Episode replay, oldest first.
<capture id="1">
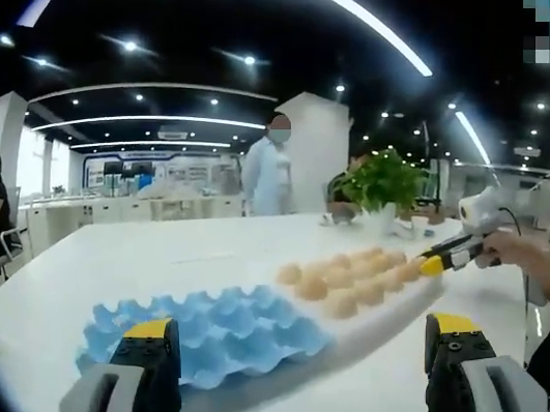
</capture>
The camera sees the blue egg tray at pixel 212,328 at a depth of 17 cm.
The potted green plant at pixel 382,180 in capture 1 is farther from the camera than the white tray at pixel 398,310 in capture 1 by 52 cm.
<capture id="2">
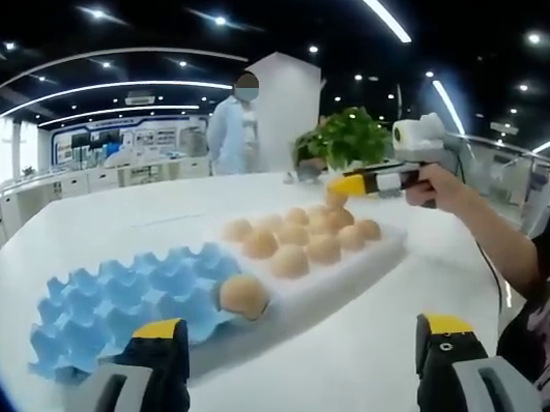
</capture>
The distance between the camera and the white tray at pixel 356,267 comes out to 23 cm.
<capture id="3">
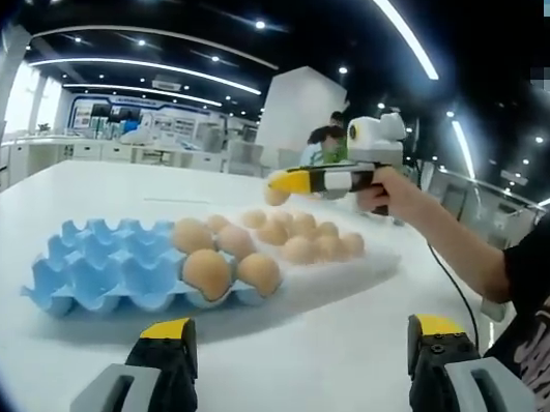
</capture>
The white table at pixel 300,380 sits 11 cm from the camera.
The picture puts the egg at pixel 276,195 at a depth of 28 cm.
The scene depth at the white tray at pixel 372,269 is 28 cm.
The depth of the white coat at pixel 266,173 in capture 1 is 182 cm.
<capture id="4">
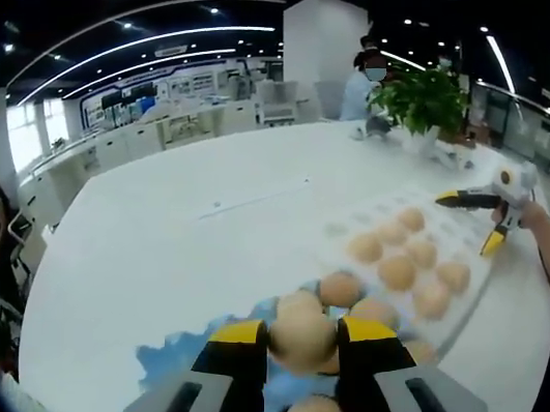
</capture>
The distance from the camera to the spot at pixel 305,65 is 285 cm.
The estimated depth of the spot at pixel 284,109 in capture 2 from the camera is 340 cm.
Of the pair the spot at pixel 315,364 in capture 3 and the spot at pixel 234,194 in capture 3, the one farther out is the spot at pixel 234,194 in capture 3.
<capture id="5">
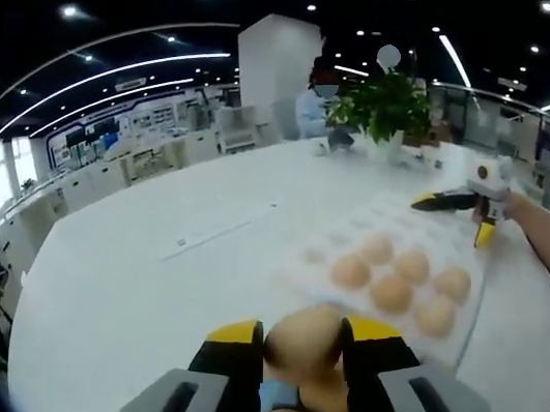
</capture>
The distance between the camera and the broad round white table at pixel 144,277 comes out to 28 cm.
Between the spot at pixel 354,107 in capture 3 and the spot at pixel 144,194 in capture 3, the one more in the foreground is the spot at pixel 144,194 in capture 3.
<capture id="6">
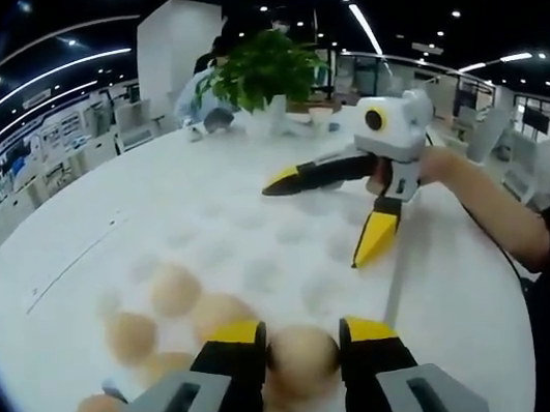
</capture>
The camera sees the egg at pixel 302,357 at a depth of 8 cm.
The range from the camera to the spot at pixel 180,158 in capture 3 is 311 cm.
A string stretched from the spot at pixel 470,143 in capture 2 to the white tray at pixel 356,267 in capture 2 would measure 630 cm.
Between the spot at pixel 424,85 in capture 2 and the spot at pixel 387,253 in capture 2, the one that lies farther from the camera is the spot at pixel 424,85 in capture 2.
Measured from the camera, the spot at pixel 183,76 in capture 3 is 451 cm away.
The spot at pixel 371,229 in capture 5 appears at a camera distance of 30 cm.
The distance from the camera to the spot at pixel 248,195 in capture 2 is 70 cm.
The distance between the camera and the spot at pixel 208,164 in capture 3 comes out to 270 cm.
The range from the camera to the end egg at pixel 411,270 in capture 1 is 28 cm.
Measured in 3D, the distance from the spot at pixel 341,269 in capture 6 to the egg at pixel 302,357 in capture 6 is 9 cm.
